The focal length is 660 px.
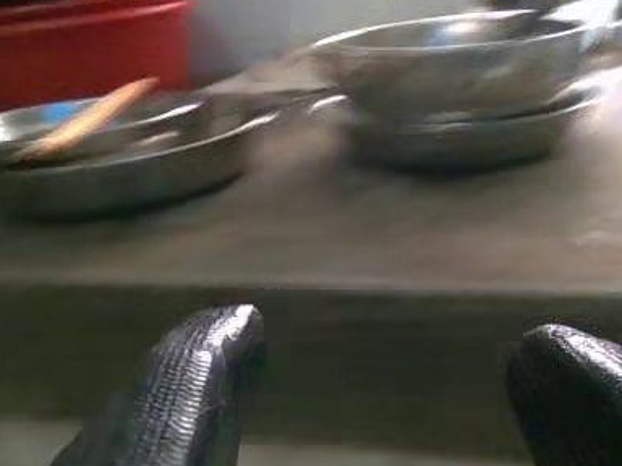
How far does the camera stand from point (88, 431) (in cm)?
6.6

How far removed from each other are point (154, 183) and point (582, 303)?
213mm

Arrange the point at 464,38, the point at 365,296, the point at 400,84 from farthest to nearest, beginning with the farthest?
the point at 464,38 → the point at 400,84 → the point at 365,296

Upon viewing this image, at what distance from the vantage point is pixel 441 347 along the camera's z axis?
232mm

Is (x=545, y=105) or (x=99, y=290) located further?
(x=545, y=105)

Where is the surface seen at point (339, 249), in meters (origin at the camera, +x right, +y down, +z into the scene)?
(0.012, 0.007, 0.270)

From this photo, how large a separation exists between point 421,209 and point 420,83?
0.06 meters

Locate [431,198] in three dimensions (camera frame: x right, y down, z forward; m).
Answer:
(0.059, -0.017, 0.315)

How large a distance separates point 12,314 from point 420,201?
0.19 metres

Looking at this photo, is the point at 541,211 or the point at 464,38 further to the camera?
the point at 464,38

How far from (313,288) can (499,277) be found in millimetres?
67

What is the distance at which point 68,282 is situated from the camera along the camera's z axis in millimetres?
276

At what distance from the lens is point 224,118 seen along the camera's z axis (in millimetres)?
434

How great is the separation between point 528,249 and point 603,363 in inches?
7.00

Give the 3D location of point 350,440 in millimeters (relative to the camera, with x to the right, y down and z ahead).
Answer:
(17, 85, 264)

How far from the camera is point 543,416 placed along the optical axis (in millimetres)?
87

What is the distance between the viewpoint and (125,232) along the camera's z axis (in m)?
0.32

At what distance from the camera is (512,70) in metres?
0.30

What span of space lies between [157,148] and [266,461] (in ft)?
0.56

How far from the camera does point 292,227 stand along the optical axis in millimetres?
301

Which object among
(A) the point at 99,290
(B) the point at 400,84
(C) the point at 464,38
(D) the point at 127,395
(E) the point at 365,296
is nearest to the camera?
(D) the point at 127,395

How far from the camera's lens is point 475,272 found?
0.773 feet

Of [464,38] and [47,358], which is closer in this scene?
[47,358]
